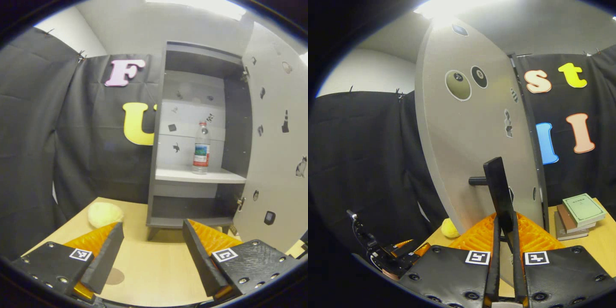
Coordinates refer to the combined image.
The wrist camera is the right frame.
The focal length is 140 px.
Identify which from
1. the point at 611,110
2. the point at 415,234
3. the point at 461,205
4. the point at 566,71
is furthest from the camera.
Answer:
the point at 415,234

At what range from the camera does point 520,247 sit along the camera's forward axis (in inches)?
2.38

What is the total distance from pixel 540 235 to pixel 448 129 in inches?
4.58

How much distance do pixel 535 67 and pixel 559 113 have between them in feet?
1.55

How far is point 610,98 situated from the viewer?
40.5 centimetres

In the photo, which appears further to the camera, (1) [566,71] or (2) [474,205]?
(1) [566,71]

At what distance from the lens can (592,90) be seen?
520 mm

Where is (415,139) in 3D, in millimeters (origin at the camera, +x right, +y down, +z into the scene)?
(-305, -99, 844)

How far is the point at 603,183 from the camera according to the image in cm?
52.2

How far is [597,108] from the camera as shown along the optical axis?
1.699ft

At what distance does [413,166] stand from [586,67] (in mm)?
1517

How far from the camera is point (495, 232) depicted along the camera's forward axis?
82 millimetres

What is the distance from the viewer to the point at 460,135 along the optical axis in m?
0.12

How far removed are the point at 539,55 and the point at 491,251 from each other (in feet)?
4.26

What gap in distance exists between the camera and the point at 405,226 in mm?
865

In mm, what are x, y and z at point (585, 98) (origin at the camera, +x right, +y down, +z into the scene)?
(785, -453, 562)

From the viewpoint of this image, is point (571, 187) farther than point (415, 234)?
No
